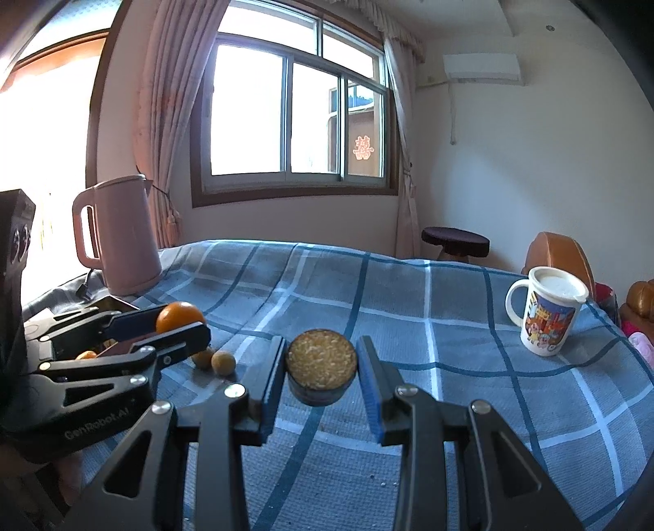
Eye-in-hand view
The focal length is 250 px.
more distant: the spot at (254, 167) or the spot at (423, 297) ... The spot at (254, 167).
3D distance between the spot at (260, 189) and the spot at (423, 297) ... 1.20m.
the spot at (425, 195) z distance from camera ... 2.32m.
